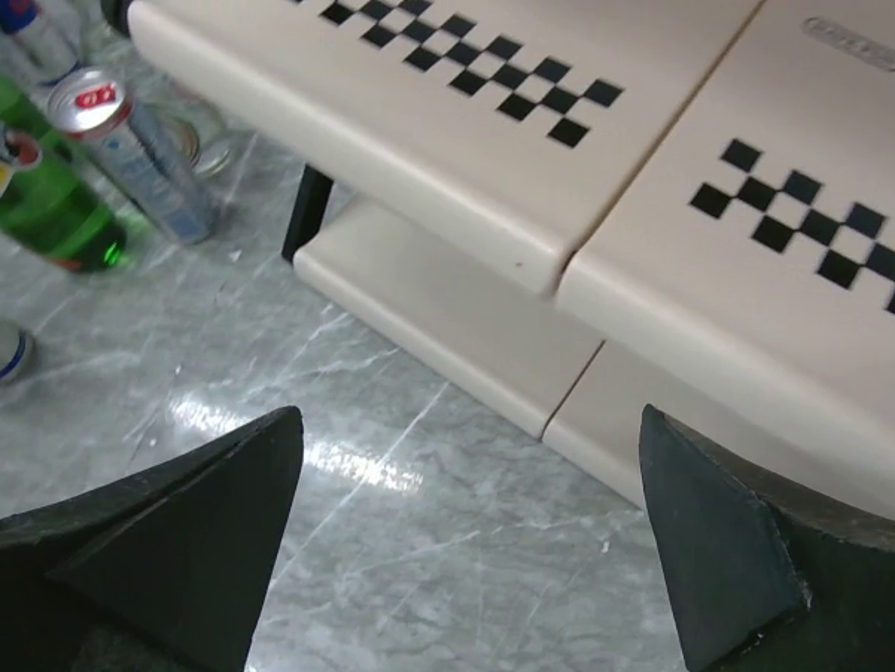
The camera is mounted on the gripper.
1. If the photo is trimmed a little at a time from the bottom, which of the can at x=91, y=108 or the green bottle at x=51, y=210 gets cut off first?
the green bottle
2. From the middle of the image, which direction, left or right, should a sideways sweep go so that it reaches the border having never met the green bottle at x=51, y=210?
right
